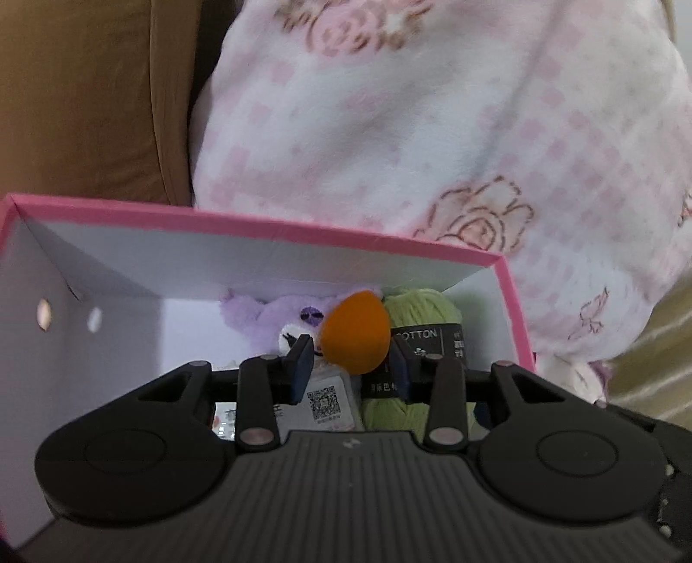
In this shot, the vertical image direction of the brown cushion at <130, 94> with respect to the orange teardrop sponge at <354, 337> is up.
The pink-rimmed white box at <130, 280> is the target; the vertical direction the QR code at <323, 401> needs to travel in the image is up.
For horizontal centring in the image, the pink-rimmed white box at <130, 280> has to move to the right.
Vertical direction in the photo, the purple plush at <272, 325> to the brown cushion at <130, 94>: up.
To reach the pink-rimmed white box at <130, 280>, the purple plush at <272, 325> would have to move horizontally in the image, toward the left.
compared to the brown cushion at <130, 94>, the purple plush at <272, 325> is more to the right in this shot.
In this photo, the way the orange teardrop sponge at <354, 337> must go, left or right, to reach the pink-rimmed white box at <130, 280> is left.
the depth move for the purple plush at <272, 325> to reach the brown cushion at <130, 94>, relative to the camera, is closer
